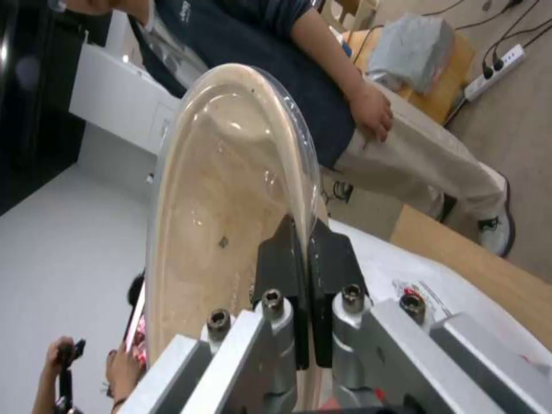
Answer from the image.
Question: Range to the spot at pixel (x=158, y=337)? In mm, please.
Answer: Approximately 204 mm.

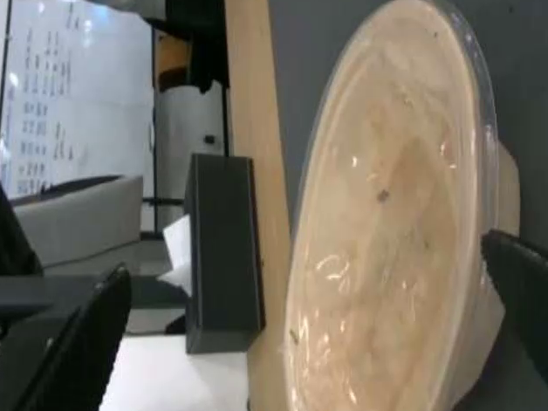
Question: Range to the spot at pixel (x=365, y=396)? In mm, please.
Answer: Approximately 249 mm.

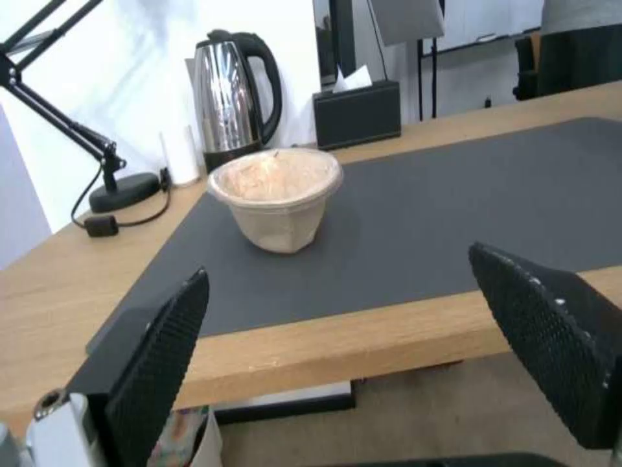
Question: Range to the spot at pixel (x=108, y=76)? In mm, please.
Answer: Approximately 856 mm.

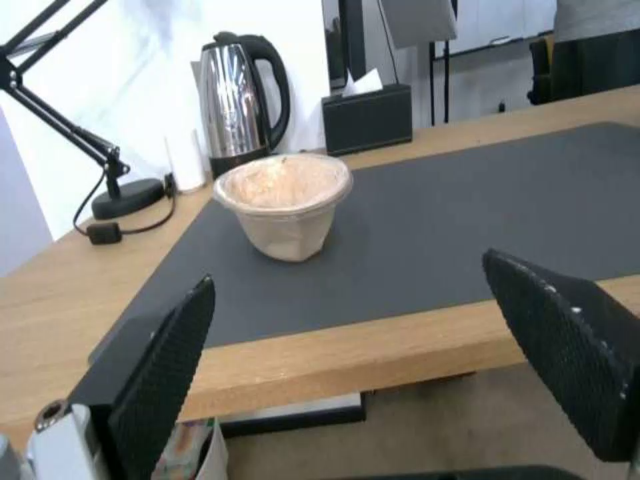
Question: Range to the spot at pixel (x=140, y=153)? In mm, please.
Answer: Approximately 910 mm.

